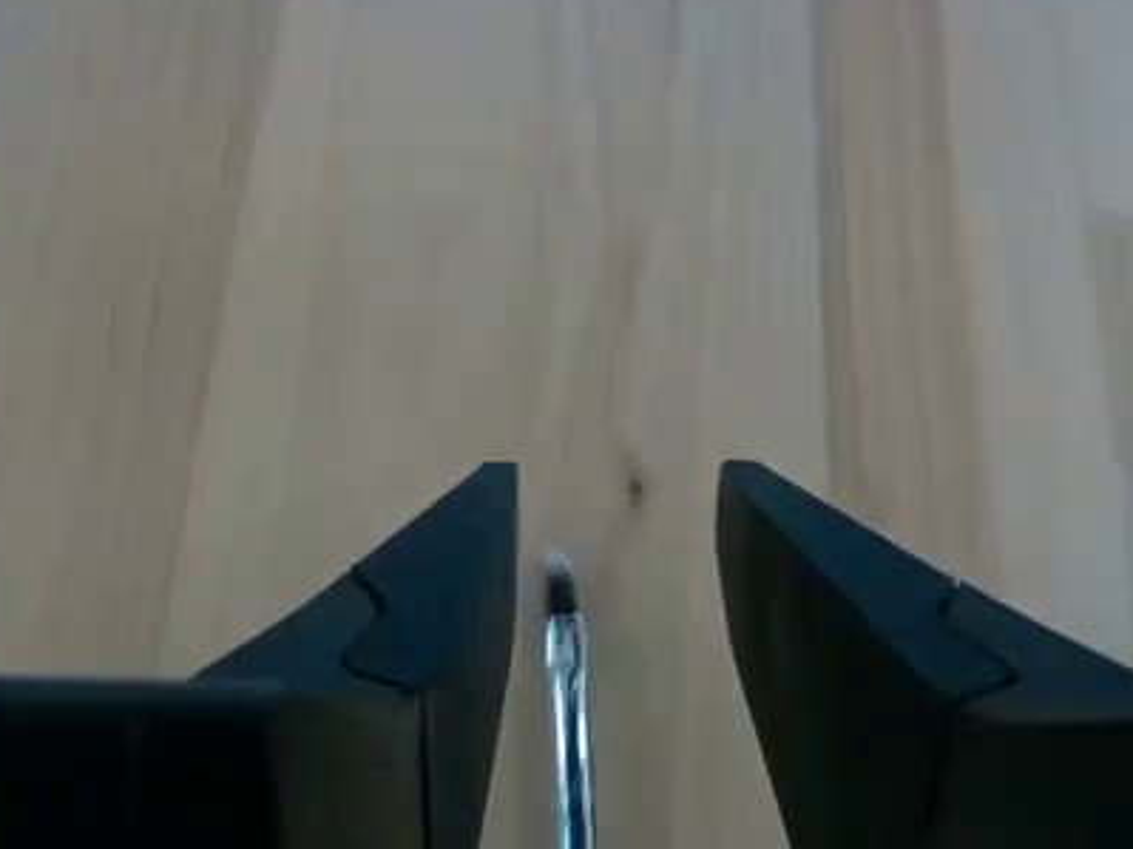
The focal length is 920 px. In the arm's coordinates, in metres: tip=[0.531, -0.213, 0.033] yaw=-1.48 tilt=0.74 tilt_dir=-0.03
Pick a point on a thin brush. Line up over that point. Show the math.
Thin brush: pixel (569, 680)
Where the gripper would land: (569, 543)
Offset right in the image ≈ -0.001 m
Offset up in the image ≈ -0.019 m
Image right, in the arm's axes = (cos(yaw), sin(yaw)) = (cos(-1.48), sin(-1.48)) = (0.091, -0.996)
Image up, in the arm's axes = (-sin(yaw), cos(yaw)) = (0.996, 0.091)
Move = offset right × image right + offset up × image up = -0.001 × (0.091, -0.996) + (-0.019) × (0.996, 0.091) = (-0.019, -0.001) m
Goal = tip + move = (0.531, -0.213) + (-0.019, -0.001) = (0.512, -0.214) m
Length of the move = √((-0.019)² + (-0.001)²) = 0.019 m
Lined up already (within 0.02 m)? 0.019 < 0.02, so yes
